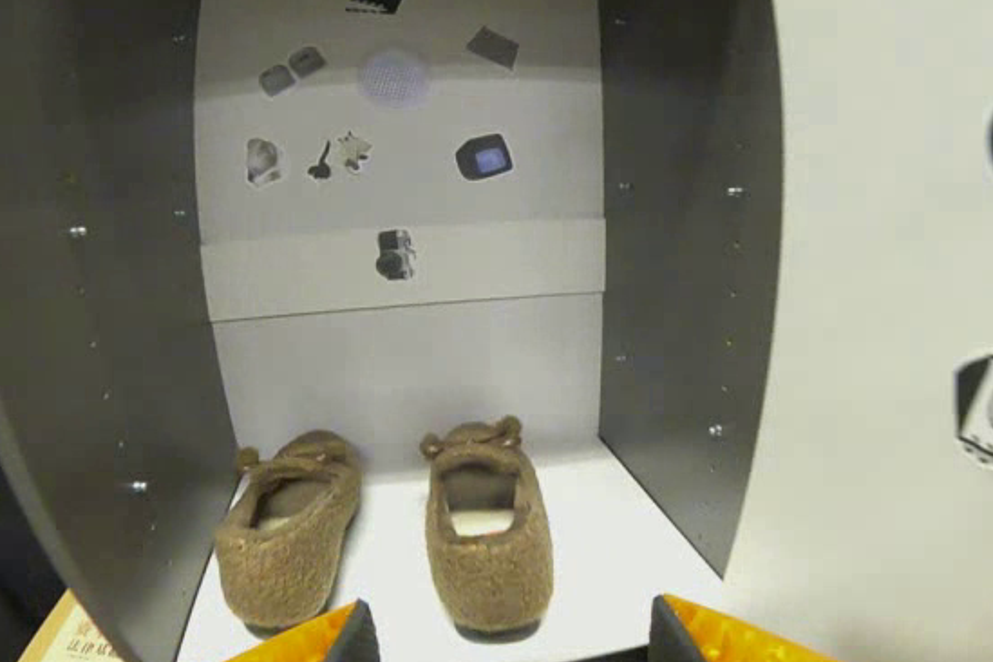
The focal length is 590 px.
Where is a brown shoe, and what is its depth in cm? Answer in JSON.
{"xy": [485, 507], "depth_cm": 38.7}
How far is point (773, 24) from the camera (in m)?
0.219
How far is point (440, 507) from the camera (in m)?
0.341
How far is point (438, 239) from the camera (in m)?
0.477
